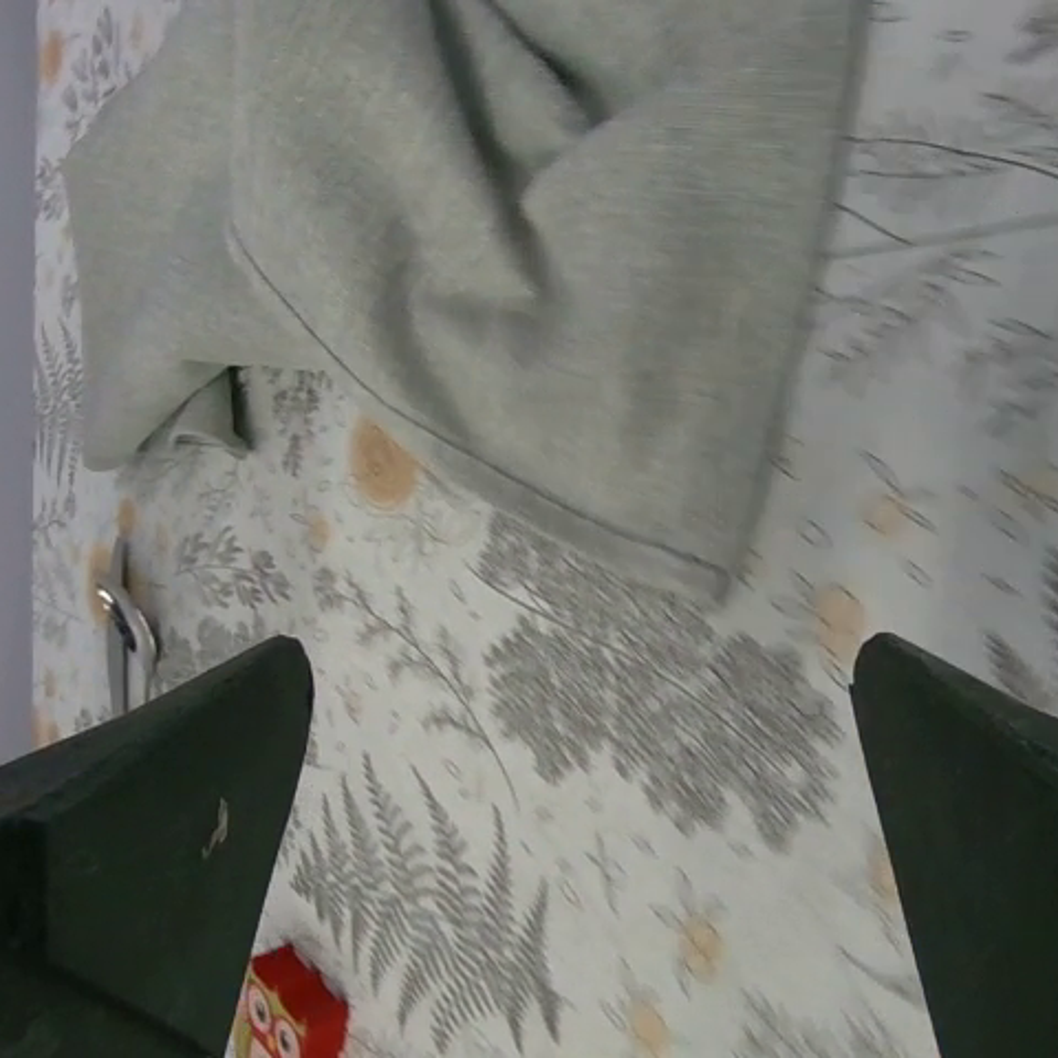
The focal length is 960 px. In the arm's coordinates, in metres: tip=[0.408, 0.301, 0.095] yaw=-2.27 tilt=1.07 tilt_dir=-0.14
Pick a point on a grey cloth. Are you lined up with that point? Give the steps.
Grey cloth: at (457, 199)
Where the gripper would land if lowered vertically: (854, 613)
Gap right in the picture ≈ -0.096 m
Gap up in the picture ≈ 0.105 m
Picture right, in the arm's axes = (cos(yaw), sin(yaw)) = (cos(-2.27), sin(-2.27)) = (-0.644, -0.765)
Picture up, in the arm's axes = (-sin(yaw), cos(yaw)) = (0.765, -0.644)
Move = gap right · picture right + gap up · picture up = -0.096 · (-0.644, -0.765) + 0.105 · (0.765, -0.644) = (0.142, 0.006) m
Target = tip + move = (0.408, 0.301) + (0.142, 0.006) = (0.550, 0.307) m
Distance to move = √(0.142² + 0.006²) = 0.142 m
Lined up (within 0.02 m)? 0.142 ≥ 0.02, so no
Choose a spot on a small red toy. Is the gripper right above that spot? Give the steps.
Small red toy: at (294, 1015)
Where the gripper would land if lowered vertically: (854, 613)
Gap right in the picture ≈ -0.226 m
Gap up in the picture ≈ -0.171 m
Picture right, in the arm's axes = (cos(yaw), sin(yaw)) = (cos(-2.27), sin(-2.27)) = (-0.644, -0.765)
Picture up, in the arm's axes = (-sin(yaw), cos(yaw)) = (0.765, -0.644)
Move = gap right · picture right + gap up · picture up = -0.226 · (-0.644, -0.765) + (-0.171) · (0.765, -0.644) = (0.015, 0.283) m
Target = tip + move = (0.408, 0.301) + (0.015, 0.283) = (0.423, 0.584) m
Distance to move = √(0.015² + 0.283²) = 0.283 m
Lined up (within 0.02 m)? 0.283 ≥ 0.02, so no
